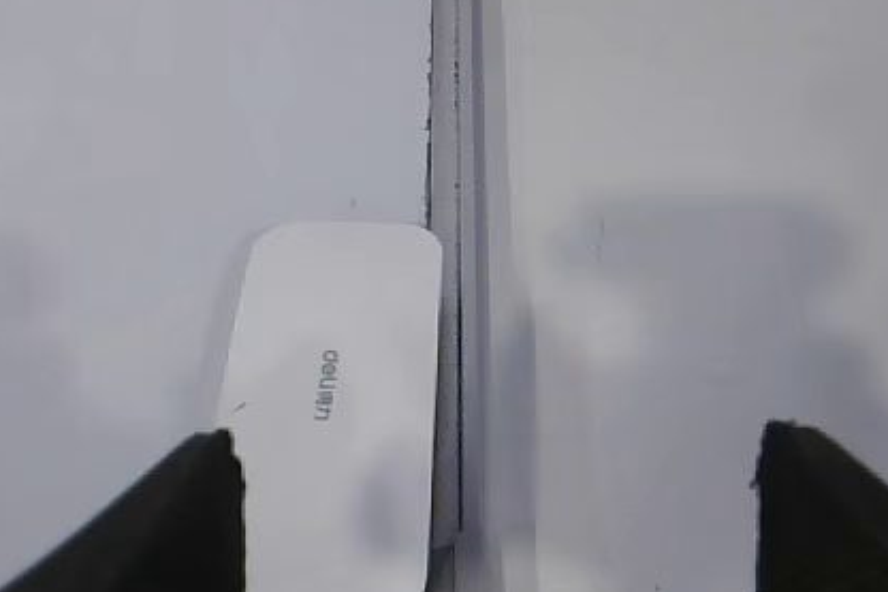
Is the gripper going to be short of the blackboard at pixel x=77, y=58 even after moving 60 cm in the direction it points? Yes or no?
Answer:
No.
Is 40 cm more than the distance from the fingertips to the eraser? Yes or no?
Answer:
Yes.
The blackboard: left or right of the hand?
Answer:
left
